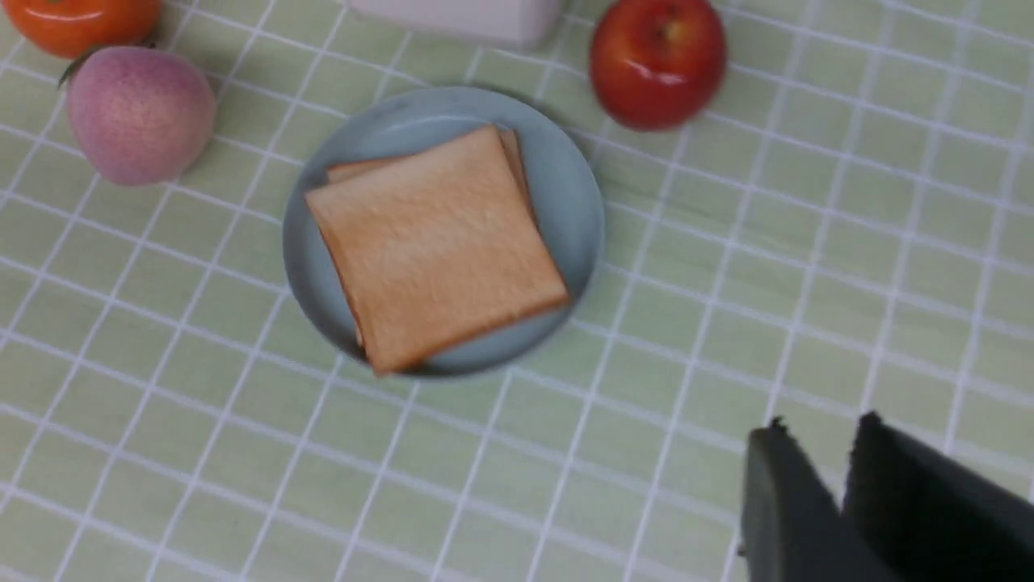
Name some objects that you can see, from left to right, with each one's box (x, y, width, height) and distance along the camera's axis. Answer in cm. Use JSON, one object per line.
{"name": "pink peach", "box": [67, 46, 149, 141], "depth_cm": 40.5}
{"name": "gray plate", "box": [283, 87, 321, 292], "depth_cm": 43.7}
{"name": "bread slice", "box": [306, 125, 264, 251], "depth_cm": 40.4}
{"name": "bread slice", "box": [327, 129, 206, 86], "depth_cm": 43.6}
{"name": "red apple", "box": [589, 0, 138, 131], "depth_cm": 39.2}

